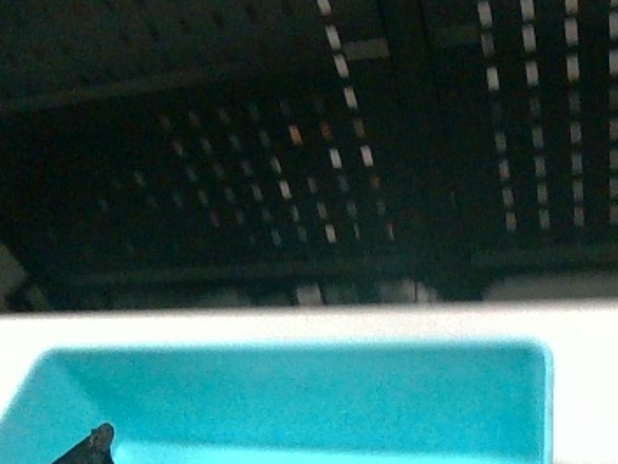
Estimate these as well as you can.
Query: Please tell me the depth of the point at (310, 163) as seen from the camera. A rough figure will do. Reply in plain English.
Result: 32 inches or so.
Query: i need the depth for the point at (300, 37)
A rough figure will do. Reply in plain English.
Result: Approximately 28 inches.
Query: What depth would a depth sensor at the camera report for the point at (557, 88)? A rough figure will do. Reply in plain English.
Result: It's about 26 inches away.
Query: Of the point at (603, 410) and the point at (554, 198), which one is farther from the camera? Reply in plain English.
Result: The point at (554, 198) is further.
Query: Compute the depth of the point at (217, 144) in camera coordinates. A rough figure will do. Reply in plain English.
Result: Around 32 inches.
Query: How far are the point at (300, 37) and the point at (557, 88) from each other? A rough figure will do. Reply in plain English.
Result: My estimate is 10 inches.
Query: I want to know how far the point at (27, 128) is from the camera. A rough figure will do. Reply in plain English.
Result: That's 34 inches.
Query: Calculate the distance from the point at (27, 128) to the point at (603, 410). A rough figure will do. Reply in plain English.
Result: Approximately 28 inches.
